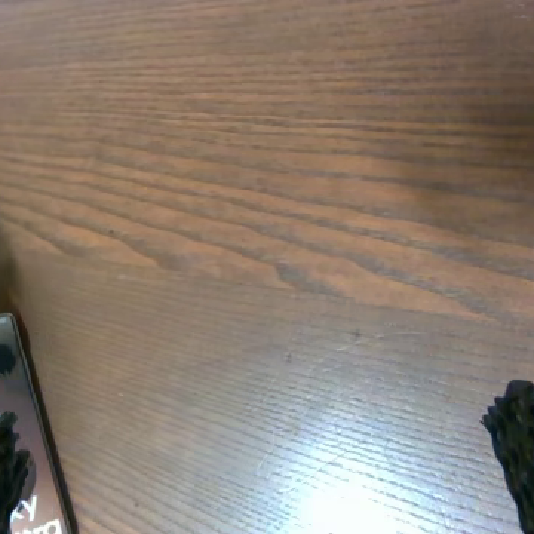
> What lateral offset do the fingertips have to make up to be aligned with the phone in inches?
6.2 inches left
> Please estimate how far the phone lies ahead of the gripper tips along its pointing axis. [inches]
7.5 inches
